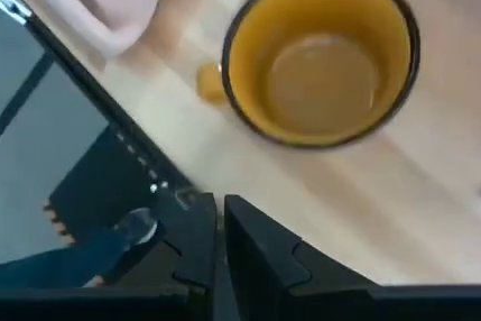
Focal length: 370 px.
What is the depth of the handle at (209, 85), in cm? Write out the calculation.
Physical size ~ 2.9 cm
Edge pixels: (205, 64), (214, 103)
Size in the image = sqrt((214 - 205)**2 + (103 - 64)**2) = 40 px
Depth = focal length * physical size / size in the image = 370 * 2.9 / 40 = 26.8 cm
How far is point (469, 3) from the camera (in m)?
0.263
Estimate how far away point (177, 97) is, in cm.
34.5
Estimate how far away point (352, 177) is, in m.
0.285
